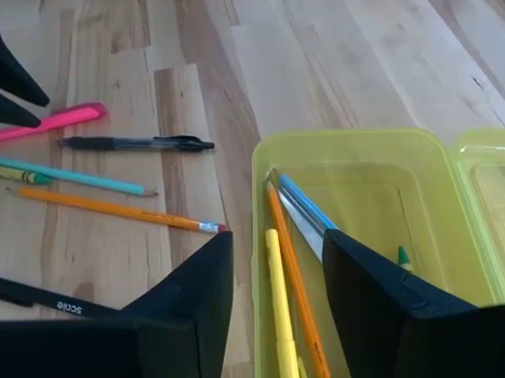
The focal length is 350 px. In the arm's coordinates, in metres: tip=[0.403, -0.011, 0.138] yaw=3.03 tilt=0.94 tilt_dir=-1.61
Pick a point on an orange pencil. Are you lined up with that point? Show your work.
Orange pencil: pixel (300, 284)
Going straight down, the gripper lands at: (280, 331)
Error right in the picture ≈ 0.015 m
Error up in the picture ≈ 0.030 m
Picture right, in the arm's axes = (cos(yaw), sin(yaw)) = (cos(3.03), sin(3.03)) = (-0.994, 0.111)
Picture up, in the arm's axes = (-sin(yaw), cos(yaw)) = (-0.111, -0.994)
Move = error right × picture right + error up × picture up = 0.015 × (-0.994, 0.111) + 0.030 × (-0.111, -0.994) = (-0.018, -0.028) m
New position = tip + move = (0.403, -0.011) + (-0.018, -0.028) = (0.385, -0.039) m
Distance to move = √((-0.018)² + (-0.028)²) = 0.033 m
Lined up (within 0.02 m)? 0.033 ≥ 0.02, so no
